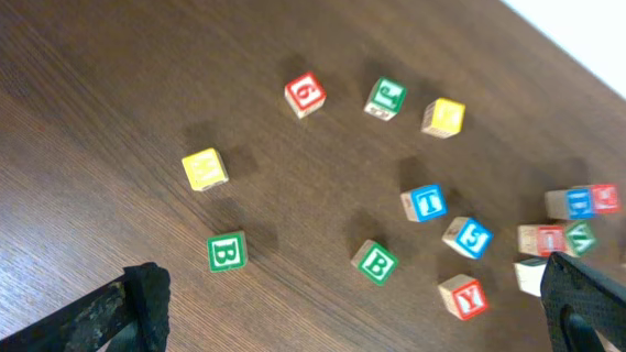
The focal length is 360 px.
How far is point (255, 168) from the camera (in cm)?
36.3
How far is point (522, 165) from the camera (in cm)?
40.9
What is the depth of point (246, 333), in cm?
34.0
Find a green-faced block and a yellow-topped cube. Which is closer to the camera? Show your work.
Green-faced block: at (226, 245), depth ≈ 31.9 cm
Yellow-topped cube: at (443, 119), depth ≈ 36.8 cm
Depths: 31.9 < 36.8
Closer: green-faced block
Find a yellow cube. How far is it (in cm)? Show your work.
Pixel: (204, 165)
Edge pixels: (187, 176), (222, 163)
Size in pixels = √((222 − 187)² + (176 − 163)²) = 37 px
True size ≈ 3.3 cm
Depth = focal length × true size ÷ size in pixels = 360 × 3.3 ÷ 37 = 32.1 cm
